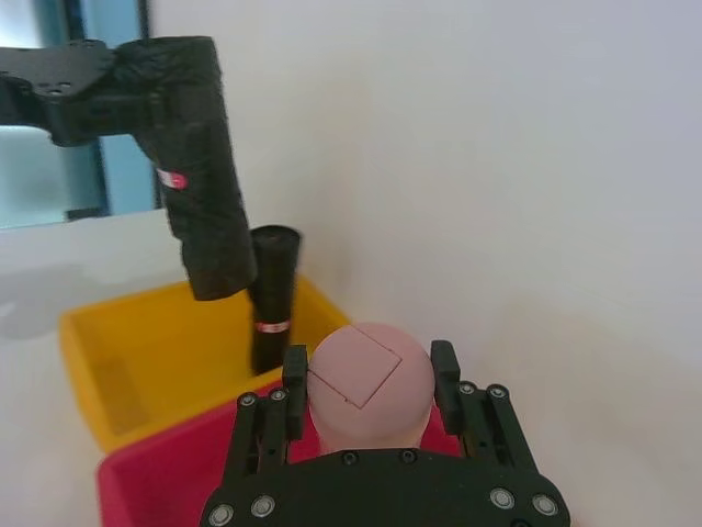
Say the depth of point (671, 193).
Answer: Point (671, 193) sits 8.2 inches from the camera.
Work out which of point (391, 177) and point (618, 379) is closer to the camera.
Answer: Comparing point (391, 177) and point (618, 379), the smaller distance from the camera belongs to point (618, 379).
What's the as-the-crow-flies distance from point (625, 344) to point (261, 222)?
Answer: The straight-line distance between point (625, 344) and point (261, 222) is 17.8 inches.
